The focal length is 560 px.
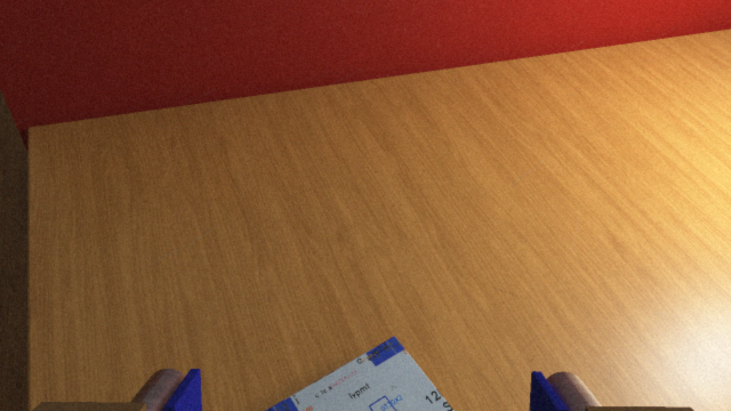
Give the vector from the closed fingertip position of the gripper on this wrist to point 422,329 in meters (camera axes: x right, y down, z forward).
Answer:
(0.047, 0.057, 0.334)

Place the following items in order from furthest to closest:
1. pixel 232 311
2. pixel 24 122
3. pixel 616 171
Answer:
pixel 616 171
pixel 24 122
pixel 232 311

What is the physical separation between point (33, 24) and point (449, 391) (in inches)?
19.85

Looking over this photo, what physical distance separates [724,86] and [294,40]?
62.6cm

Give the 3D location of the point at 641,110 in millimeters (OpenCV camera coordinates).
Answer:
(367, -127, 743)

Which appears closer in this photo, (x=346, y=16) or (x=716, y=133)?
(x=346, y=16)

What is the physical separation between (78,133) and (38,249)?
0.532 feet

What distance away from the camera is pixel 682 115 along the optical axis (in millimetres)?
744

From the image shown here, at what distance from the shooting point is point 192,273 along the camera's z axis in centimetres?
48.6

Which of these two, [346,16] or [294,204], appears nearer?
[294,204]

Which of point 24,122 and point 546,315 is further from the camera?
point 24,122

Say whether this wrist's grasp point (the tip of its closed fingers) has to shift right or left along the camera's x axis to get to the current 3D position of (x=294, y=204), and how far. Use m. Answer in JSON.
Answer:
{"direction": "left", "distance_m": 0.071}

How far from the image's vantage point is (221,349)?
0.438m

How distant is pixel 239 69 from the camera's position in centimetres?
64.9

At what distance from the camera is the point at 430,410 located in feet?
1.306

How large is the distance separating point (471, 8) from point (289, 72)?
0.248 m

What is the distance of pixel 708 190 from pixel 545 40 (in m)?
0.307

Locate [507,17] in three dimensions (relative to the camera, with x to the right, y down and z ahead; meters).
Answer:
(0.191, -0.252, 0.750)

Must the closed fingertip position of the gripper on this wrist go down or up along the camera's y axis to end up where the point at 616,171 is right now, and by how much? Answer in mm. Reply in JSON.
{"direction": "up", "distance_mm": 86}

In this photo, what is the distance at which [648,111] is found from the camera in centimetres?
74.3

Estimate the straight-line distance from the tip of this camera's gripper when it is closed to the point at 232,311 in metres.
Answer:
0.348

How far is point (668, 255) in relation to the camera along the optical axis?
0.560 metres

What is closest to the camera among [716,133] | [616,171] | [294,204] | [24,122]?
[294,204]

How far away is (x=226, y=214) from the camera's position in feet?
1.765

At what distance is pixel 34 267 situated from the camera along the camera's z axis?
0.473 meters

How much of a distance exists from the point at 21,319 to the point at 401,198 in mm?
974

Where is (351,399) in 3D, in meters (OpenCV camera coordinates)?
(-0.010, 0.138, 0.398)
